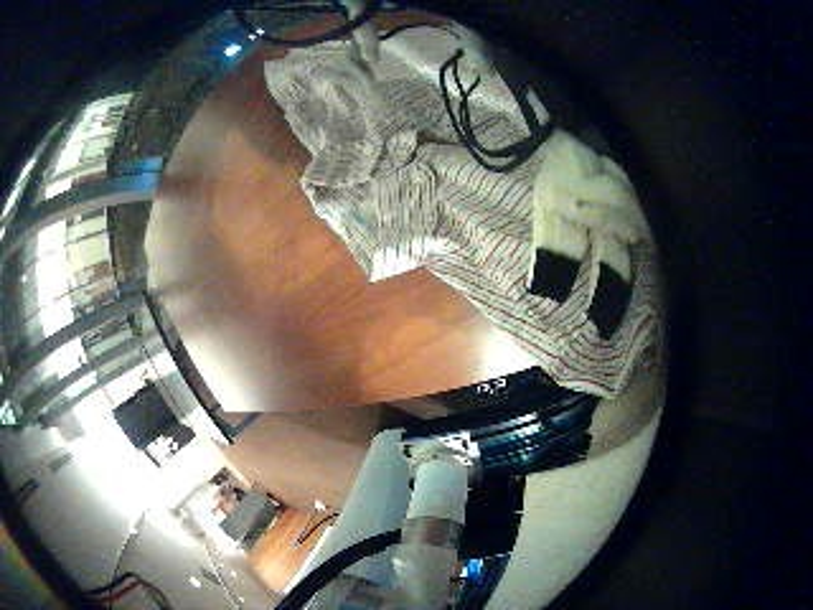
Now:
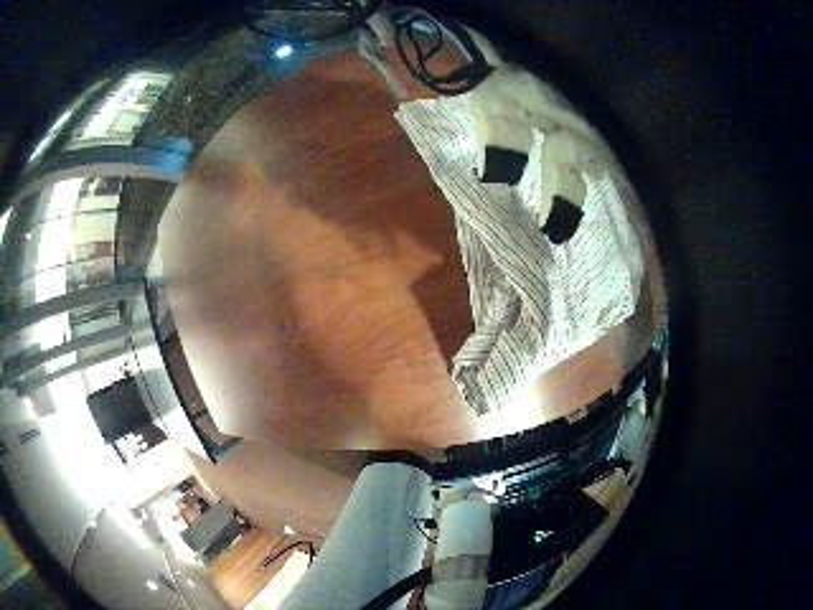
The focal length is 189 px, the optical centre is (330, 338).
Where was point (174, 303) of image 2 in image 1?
[171, 308]
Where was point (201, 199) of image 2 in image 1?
[172, 219]
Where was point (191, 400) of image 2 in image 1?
[205, 394]
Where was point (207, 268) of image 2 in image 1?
[186, 275]
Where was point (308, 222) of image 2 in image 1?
[241, 228]
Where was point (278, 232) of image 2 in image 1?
[224, 240]
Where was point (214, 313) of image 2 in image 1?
[199, 311]
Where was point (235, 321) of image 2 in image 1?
[213, 314]
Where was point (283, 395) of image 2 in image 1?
[256, 368]
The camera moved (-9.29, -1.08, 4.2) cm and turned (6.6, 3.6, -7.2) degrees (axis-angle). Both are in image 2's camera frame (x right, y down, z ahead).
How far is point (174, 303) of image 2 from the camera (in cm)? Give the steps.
In image 1: (171, 308)
Lens distortion: too large to triangulate
Estimated depth: about 37.8 cm
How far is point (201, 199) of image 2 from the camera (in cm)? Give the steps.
In image 1: (172, 219)
Lens distortion: too large to triangulate
Estimated depth: about 25.7 cm
